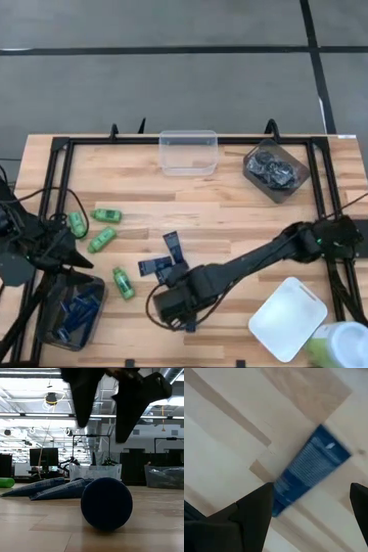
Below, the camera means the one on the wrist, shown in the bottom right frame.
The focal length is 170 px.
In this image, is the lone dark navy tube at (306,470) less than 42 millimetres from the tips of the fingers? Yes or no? no
